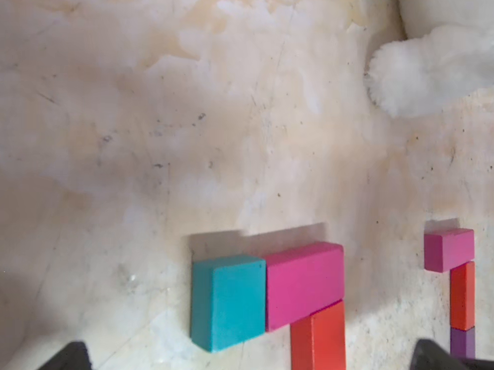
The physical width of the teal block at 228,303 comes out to 3 cm.
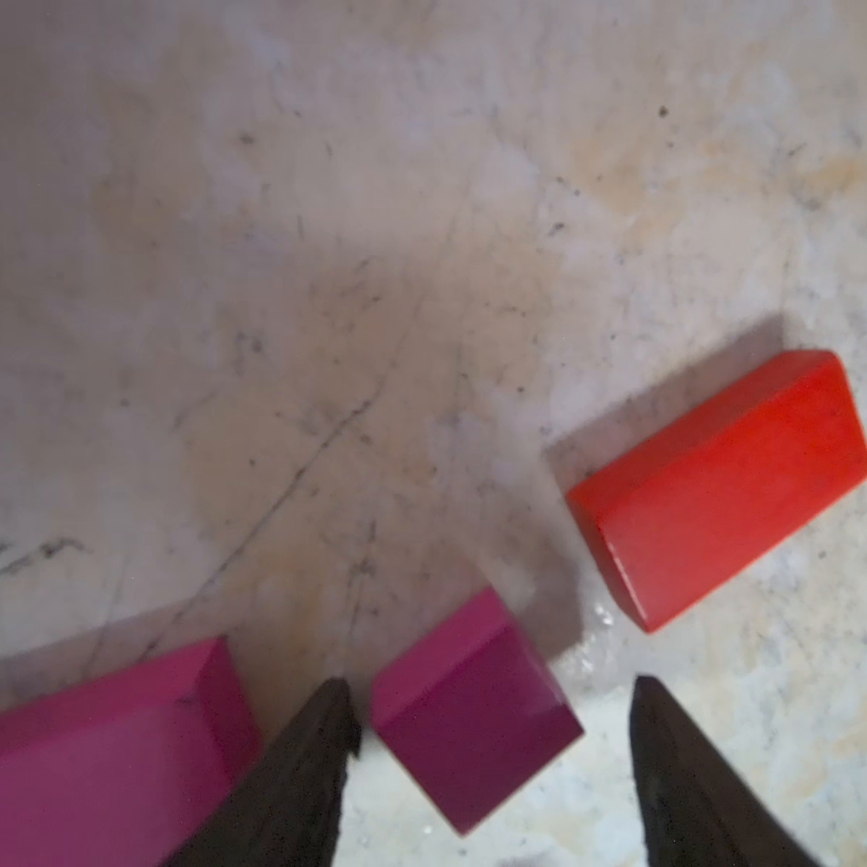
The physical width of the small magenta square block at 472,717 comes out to 3 cm.
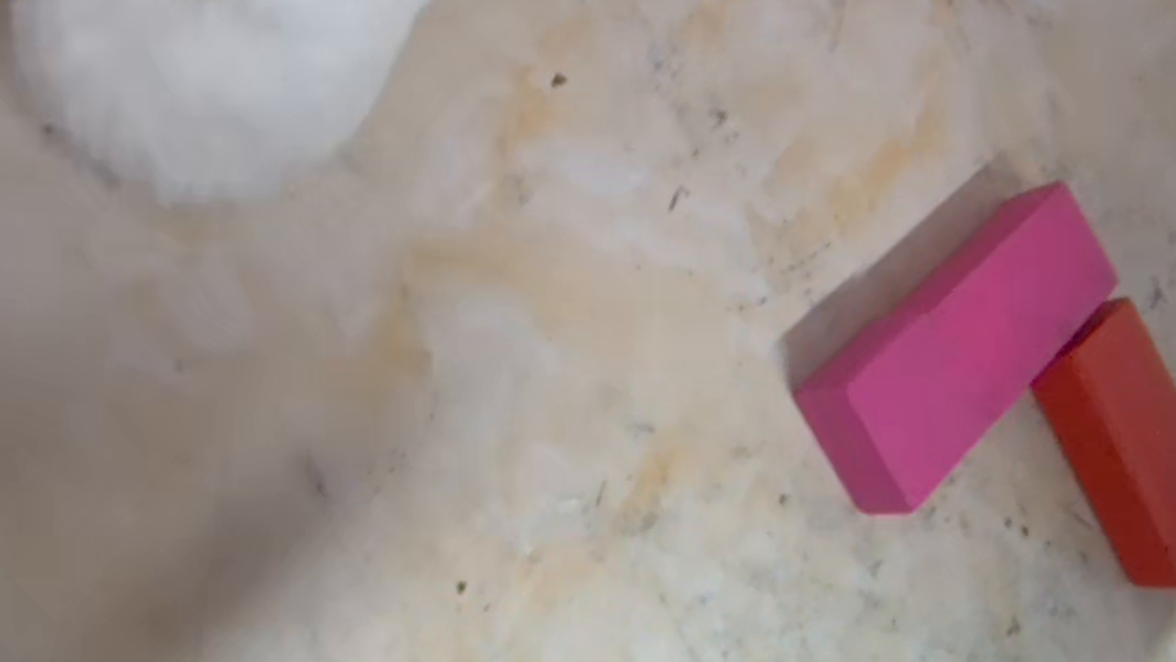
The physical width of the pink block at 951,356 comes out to 3 cm.
